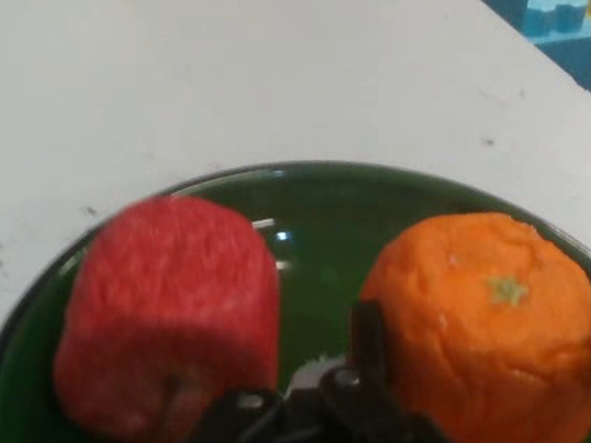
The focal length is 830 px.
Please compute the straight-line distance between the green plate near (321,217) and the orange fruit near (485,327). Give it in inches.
Approximately 7.3 in.
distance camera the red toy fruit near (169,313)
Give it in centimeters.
Estimated at 23.7 cm.
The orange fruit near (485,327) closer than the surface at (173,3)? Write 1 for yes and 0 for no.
1
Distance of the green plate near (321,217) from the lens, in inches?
13.6 in or so.
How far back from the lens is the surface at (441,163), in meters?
It's 0.414 m away.
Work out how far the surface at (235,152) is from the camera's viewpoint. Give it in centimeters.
The camera is 40.8 cm from the surface at (235,152).
